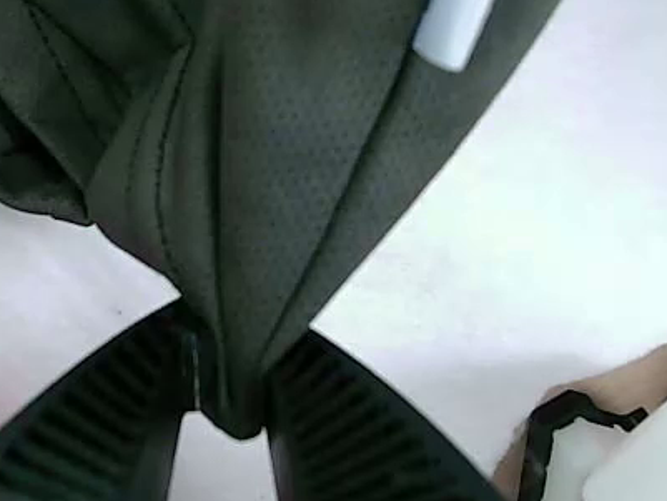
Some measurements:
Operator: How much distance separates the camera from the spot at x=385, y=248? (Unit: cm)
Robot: approx. 19.5cm
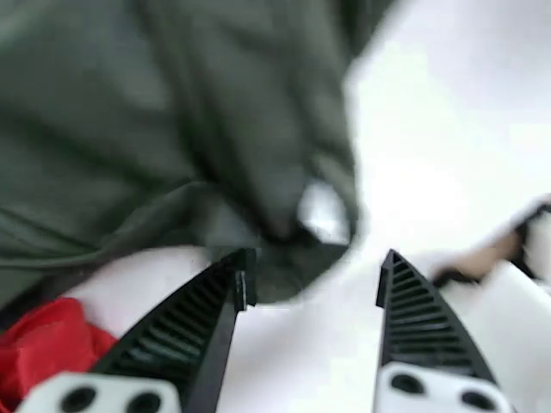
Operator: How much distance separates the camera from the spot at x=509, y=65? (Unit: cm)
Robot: approx. 15.4cm
